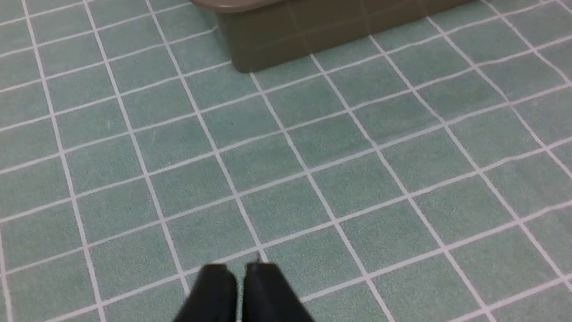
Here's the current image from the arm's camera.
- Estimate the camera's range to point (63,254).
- 0.363 m.
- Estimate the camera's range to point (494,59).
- 0.479 m.
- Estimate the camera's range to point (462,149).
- 0.422 m.
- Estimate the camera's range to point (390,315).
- 0.348 m.
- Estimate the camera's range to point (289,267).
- 0.363 m.
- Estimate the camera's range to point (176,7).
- 0.508 m.
